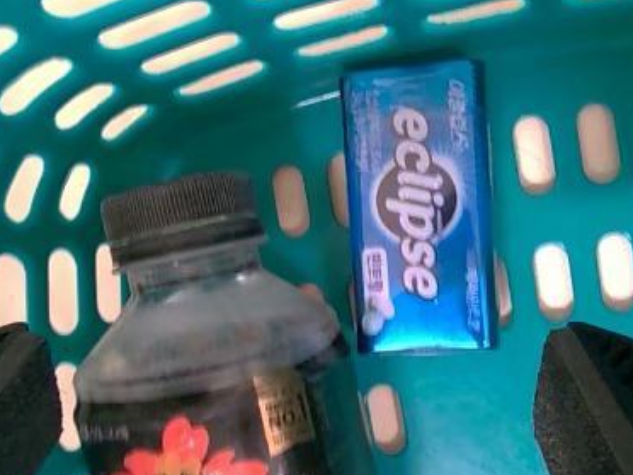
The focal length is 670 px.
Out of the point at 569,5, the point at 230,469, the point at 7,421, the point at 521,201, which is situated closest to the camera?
the point at 7,421

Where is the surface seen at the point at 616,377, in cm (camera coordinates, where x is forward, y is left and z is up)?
(9.6, -4.5, -2.1)

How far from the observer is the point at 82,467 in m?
0.177

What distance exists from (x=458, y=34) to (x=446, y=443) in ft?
0.393

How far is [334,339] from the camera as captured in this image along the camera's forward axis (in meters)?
0.175

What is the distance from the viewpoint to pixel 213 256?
0.164 m

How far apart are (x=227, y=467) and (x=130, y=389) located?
0.029m

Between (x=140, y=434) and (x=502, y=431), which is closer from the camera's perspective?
(x=140, y=434)

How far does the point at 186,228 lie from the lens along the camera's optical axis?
6.37 inches

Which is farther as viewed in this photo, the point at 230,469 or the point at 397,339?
the point at 397,339

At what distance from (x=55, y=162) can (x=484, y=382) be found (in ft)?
0.447

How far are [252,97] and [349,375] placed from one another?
0.284 ft

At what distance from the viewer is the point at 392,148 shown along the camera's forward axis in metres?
0.180

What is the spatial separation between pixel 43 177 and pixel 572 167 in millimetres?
146

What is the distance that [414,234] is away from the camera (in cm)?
17.9

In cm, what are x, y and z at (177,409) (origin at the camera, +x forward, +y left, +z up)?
(14.8, 3.1, -3.9)

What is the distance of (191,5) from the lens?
144 millimetres

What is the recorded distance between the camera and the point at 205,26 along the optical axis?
153mm

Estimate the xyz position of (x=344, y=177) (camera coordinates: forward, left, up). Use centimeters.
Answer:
(20.6, -0.9, 1.8)

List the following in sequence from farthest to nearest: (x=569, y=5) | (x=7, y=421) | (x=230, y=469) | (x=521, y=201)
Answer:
(x=521, y=201) > (x=569, y=5) > (x=230, y=469) > (x=7, y=421)

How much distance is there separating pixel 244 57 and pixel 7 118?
0.191 feet

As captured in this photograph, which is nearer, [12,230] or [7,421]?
[7,421]

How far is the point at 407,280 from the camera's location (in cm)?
18.0
